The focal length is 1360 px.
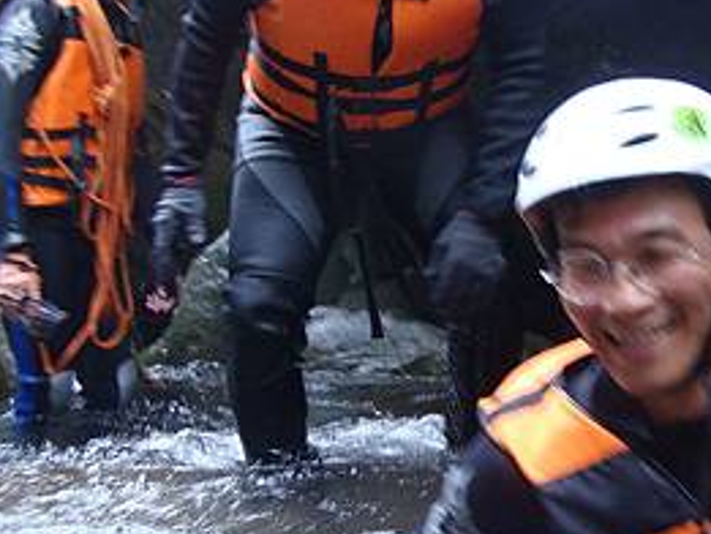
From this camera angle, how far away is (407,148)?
394cm

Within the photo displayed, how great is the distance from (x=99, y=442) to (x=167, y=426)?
1.06 ft

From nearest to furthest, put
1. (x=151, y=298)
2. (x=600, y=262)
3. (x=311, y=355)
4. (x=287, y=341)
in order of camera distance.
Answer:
(x=600, y=262) < (x=287, y=341) < (x=151, y=298) < (x=311, y=355)

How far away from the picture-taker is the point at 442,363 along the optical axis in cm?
593

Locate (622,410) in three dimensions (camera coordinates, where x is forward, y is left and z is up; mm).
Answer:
(2194, -436, -234)

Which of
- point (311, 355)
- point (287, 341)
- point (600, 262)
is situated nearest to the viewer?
point (600, 262)

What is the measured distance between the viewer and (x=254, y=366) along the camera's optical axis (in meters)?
3.85

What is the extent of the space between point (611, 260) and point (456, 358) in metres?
2.04

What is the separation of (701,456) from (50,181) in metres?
3.02

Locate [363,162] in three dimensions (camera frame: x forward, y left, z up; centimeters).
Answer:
(396, -3, 30)

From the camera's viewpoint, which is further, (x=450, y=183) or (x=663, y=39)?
(x=663, y=39)

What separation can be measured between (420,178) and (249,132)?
520 mm

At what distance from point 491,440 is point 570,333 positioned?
3350mm

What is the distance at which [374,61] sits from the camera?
3780mm

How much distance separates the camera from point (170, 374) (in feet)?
20.5

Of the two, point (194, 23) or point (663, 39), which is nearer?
point (194, 23)

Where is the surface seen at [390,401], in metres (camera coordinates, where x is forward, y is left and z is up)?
(5.24, -0.14, -0.52)

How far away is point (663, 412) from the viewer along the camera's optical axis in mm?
2174

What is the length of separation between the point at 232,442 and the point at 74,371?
35.9 inches

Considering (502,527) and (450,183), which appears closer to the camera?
(502,527)

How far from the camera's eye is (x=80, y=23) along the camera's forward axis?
183 inches

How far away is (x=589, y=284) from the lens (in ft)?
6.76

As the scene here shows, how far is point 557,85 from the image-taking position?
5199 millimetres
